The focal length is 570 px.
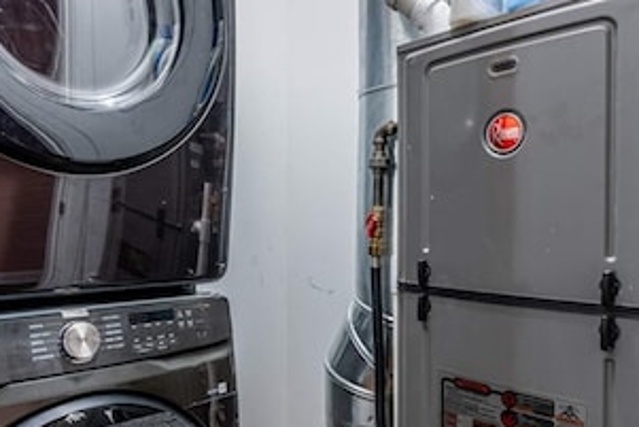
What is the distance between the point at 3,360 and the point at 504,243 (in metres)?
0.83

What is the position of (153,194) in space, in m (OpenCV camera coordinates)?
(-0.31, -0.03, 1.04)

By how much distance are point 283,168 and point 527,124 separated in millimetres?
1234

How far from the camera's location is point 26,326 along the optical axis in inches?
34.2

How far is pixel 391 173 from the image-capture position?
4.64 feet

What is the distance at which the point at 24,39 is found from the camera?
0.94 m

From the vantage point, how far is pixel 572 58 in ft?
3.01

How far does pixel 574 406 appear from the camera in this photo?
2.99 feet

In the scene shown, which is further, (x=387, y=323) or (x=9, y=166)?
(x=387, y=323)

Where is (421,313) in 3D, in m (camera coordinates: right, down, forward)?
(0.19, 0.20, 1.12)

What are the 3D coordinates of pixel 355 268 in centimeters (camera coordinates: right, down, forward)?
(10, 17, 171)

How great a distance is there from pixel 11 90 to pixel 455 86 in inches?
29.8

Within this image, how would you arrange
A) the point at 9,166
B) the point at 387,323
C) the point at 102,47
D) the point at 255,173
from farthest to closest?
the point at 255,173 > the point at 387,323 > the point at 102,47 > the point at 9,166

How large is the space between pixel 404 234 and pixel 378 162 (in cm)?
30

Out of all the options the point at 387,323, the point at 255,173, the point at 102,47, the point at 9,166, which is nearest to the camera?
the point at 9,166

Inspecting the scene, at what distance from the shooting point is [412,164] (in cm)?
115

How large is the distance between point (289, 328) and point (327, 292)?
0.26 meters

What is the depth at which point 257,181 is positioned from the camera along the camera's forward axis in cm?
203

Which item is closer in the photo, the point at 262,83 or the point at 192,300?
the point at 192,300

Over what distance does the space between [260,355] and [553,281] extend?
1316mm

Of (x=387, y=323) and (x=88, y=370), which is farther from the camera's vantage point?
(x=387, y=323)

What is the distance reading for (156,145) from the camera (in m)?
1.03

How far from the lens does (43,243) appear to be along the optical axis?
912mm
